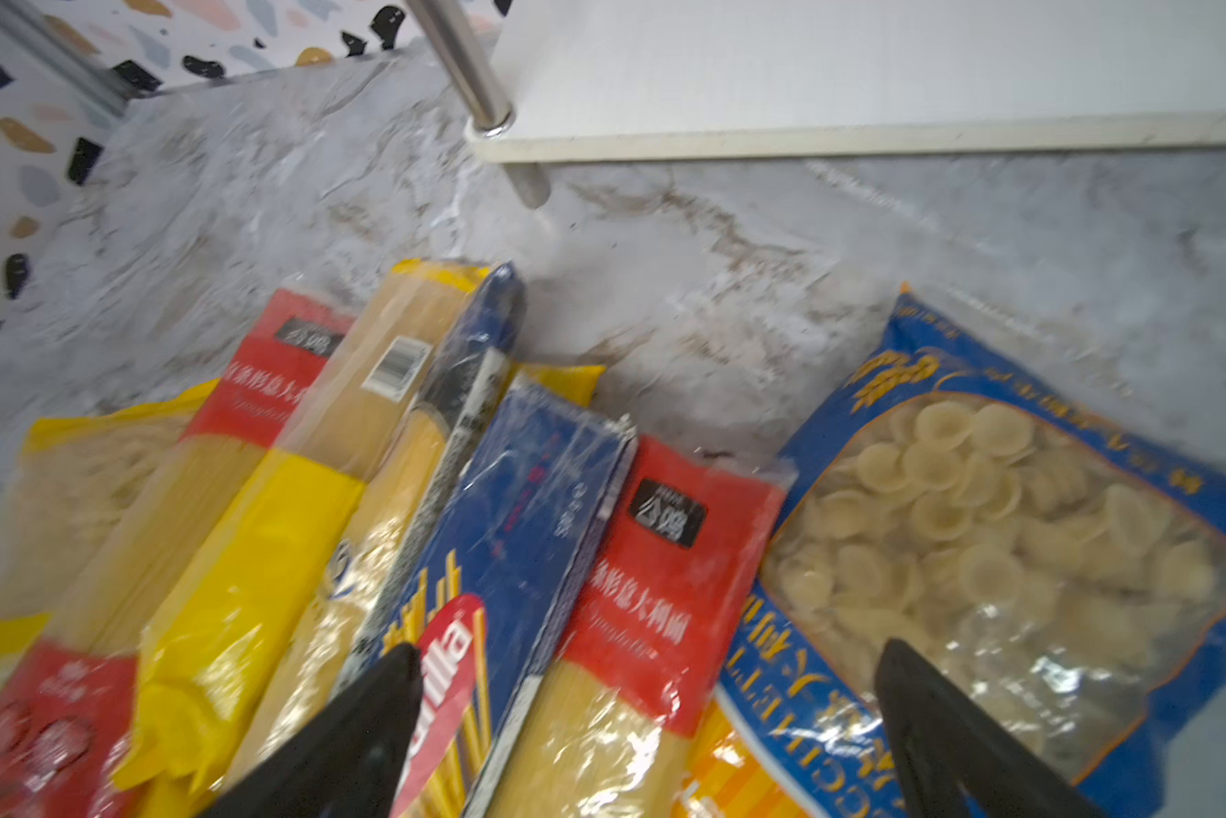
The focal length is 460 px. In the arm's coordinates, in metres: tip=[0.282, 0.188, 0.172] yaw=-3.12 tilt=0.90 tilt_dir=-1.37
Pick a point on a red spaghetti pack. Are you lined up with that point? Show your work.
Red spaghetti pack: at (630, 678)
Where the gripper would land if lowered straight down: (706, 641)
Error right in the picture ≈ -0.034 m
Error up in the picture ≈ -0.014 m
Picture right, in the arm's axes = (cos(yaw), sin(yaw)) = (cos(-3.12), sin(-3.12)) = (-1.000, -0.022)
Picture up, in the arm's axes = (-sin(yaw), cos(yaw)) = (0.022, -1.000)
Move = error right · picture right + error up · picture up = -0.034 · (-1.000, -0.022) + (-0.014) · (0.022, -1.000) = (0.034, 0.015) m
Target = tip + move = (0.282, 0.188) + (0.034, 0.015) = (0.316, 0.203) m
Length of the move = √(0.034² + 0.015²) = 0.037 m
Lined up (within 0.02 m)? 0.037 ≥ 0.02, so no
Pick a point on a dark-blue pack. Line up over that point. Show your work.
Dark-blue pack: at (1075, 567)
Where the gripper would land if lowered straight down: (706, 641)
Error right in the picture ≈ 0.138 m
Error up in the picture ≈ 0.024 m
Picture right, in the arm's axes = (cos(yaw), sin(yaw)) = (cos(-3.12), sin(-3.12)) = (-1.000, -0.022)
Picture up, in the arm's axes = (-sin(yaw), cos(yaw)) = (0.022, -1.000)
Move = error right · picture right + error up · picture up = 0.138 · (-1.000, -0.022) + 0.024 · (0.022, -1.000) = (-0.137, -0.027) m
Target = tip + move = (0.282, 0.188) + (-0.137, -0.027) = (0.145, 0.161) m
Length of the move = √((-0.137)² + (-0.027)²) = 0.140 m
Lined up before moving (within 0.02 m)? 0.140 ≥ 0.02, so no
